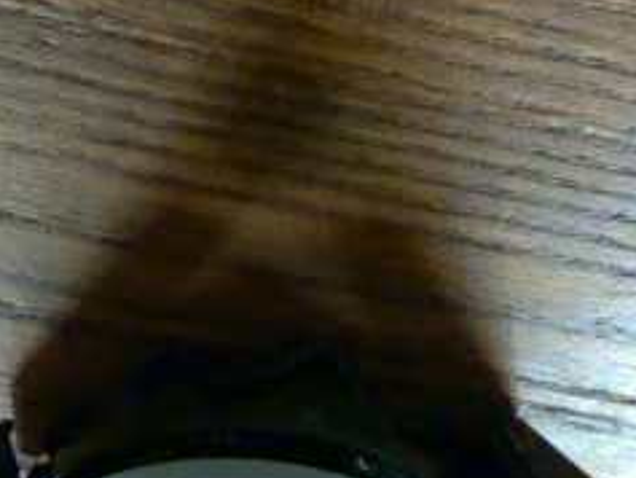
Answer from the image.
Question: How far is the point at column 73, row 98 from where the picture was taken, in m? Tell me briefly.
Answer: Depth: 0.084 metres.

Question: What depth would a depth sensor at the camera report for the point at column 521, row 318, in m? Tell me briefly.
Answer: Approximately 0.095 metres.

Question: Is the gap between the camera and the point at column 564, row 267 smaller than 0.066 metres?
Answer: no

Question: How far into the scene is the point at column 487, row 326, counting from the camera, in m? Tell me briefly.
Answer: Maybe 0.096 metres.

